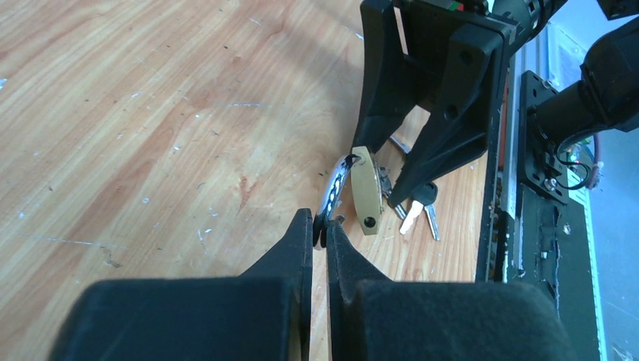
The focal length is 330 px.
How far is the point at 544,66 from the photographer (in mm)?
496

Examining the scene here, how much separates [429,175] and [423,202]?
0.05 metres

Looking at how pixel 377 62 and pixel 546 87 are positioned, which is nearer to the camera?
pixel 377 62

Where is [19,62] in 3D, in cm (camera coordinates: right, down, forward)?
(-18.3, -7.3, 19.3)

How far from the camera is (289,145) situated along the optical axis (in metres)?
0.25

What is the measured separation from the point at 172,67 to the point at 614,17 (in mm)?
298

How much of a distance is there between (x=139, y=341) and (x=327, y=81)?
0.28 m

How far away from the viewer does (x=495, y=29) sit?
0.15 meters

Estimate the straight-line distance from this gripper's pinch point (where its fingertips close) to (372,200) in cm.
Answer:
7.8

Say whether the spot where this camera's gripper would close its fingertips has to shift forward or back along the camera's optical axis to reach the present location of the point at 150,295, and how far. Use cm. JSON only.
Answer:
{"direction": "back", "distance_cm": 11.5}

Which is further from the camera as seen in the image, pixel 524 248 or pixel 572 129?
pixel 572 129

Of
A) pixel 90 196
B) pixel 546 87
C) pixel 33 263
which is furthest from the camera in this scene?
pixel 546 87

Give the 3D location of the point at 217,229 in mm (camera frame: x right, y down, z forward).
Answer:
(-67, 29, 203)

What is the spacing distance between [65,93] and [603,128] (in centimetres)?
48.3

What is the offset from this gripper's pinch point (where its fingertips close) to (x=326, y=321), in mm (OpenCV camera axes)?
(2, 71, 61)

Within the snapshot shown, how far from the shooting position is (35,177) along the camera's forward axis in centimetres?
17.4

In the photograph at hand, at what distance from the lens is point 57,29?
0.689ft

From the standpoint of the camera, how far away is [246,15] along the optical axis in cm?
28.3

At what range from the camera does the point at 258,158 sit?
0.768 feet

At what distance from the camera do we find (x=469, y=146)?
0.752 feet

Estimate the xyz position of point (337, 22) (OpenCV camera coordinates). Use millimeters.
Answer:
(12, -165, 332)

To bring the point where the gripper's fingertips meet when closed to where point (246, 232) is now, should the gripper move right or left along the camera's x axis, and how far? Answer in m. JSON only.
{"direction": "left", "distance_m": 0.050}

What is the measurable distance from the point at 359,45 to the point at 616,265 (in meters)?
0.38

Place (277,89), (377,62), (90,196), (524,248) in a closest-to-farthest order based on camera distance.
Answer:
(90,196)
(377,62)
(277,89)
(524,248)

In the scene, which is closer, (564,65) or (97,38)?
(97,38)

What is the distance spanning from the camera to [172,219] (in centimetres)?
19.5

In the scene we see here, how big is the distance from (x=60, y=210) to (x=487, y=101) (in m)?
0.24
